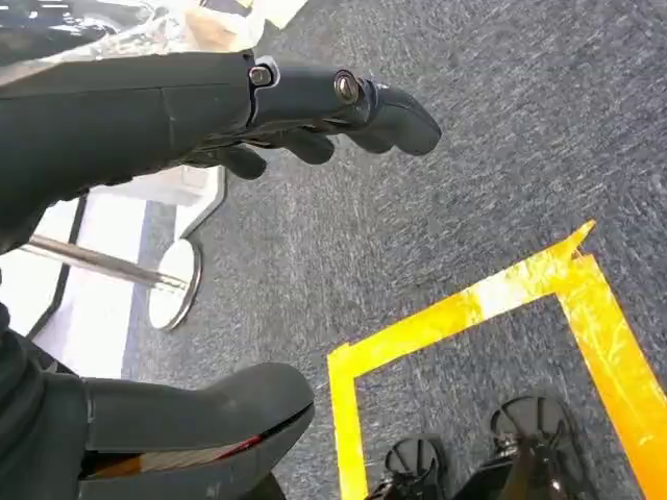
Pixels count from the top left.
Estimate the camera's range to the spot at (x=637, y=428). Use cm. About 59.9 cm.
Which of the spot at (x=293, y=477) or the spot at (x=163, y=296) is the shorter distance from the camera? The spot at (x=293, y=477).
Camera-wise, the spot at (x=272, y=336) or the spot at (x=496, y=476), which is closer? The spot at (x=496, y=476).
